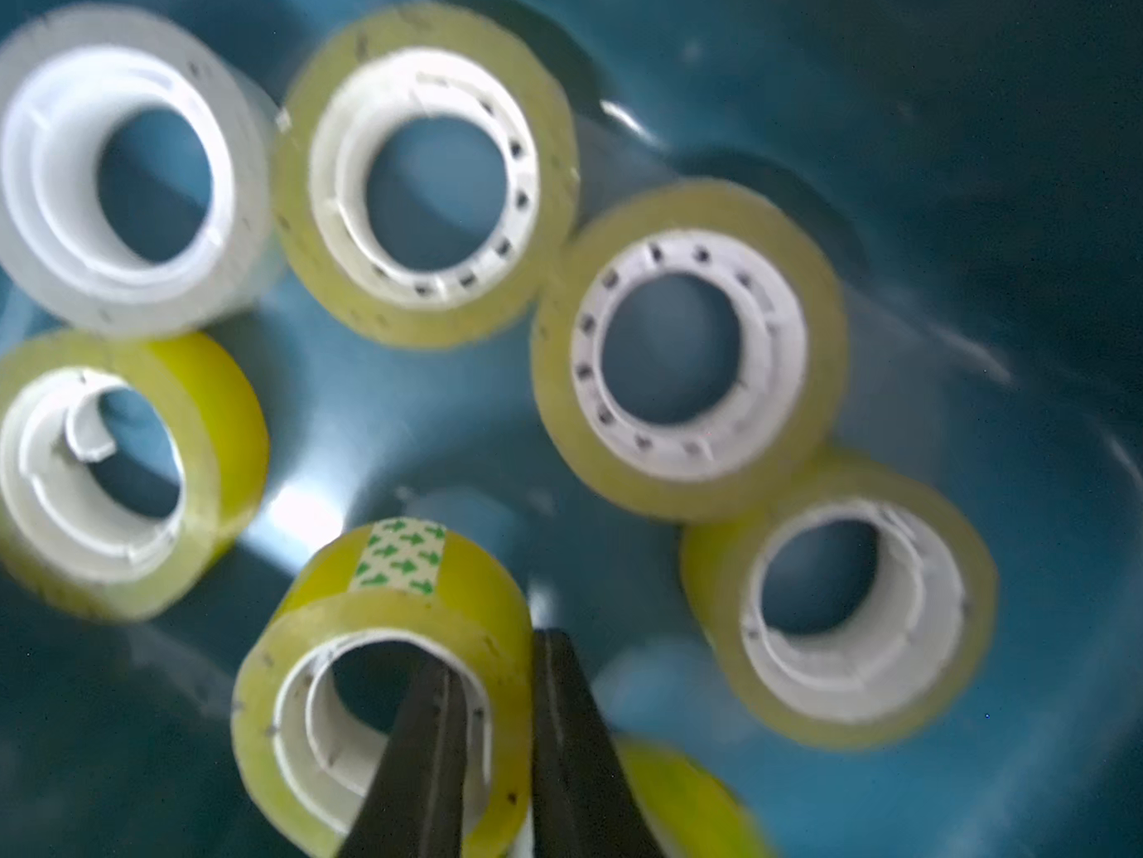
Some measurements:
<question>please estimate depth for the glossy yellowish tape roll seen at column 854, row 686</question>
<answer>9.5 cm</answer>
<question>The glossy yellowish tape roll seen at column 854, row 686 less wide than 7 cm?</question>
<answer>yes</answer>
